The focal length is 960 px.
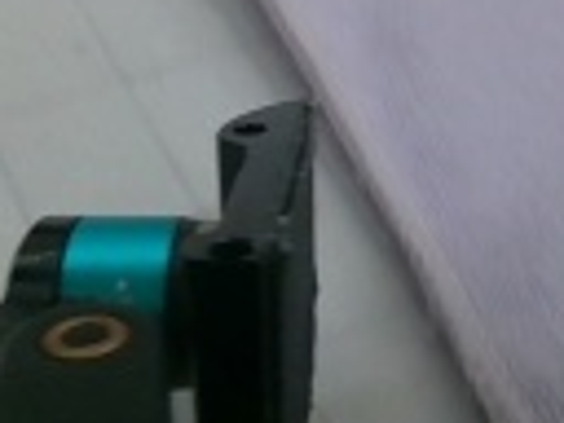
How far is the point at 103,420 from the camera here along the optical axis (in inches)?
2.46

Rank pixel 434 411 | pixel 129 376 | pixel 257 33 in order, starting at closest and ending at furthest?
1. pixel 129 376
2. pixel 434 411
3. pixel 257 33

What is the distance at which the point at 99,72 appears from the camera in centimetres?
13.8

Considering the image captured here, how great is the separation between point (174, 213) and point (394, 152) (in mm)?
33

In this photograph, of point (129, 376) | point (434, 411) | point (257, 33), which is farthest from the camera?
point (257, 33)

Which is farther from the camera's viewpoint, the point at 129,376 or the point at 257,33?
the point at 257,33

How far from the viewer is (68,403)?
6.4 centimetres

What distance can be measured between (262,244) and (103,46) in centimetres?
7.6

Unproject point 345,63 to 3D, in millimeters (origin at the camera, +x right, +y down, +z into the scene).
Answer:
(10, -23, 147)

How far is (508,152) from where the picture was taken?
0.459 feet

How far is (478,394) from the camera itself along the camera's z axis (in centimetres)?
11.5

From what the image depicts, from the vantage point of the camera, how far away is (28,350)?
69 mm

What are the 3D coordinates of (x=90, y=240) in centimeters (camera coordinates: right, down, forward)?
(-1.6, 0.2, 8.1)

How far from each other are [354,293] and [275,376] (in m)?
0.052

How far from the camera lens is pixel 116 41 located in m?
0.142

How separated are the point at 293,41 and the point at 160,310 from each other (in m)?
0.077

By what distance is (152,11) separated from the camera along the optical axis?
147 millimetres

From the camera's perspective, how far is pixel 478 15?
161mm

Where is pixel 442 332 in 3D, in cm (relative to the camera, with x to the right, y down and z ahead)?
(2.1, 1.5, 12.3)

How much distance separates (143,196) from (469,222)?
0.044 metres

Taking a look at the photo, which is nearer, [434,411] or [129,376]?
[129,376]
